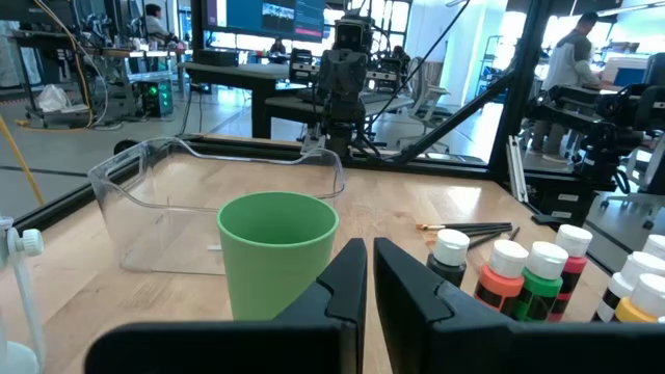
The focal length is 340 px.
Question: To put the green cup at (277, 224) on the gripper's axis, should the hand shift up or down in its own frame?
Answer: down

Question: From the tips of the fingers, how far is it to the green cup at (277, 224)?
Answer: approx 176 millimeters

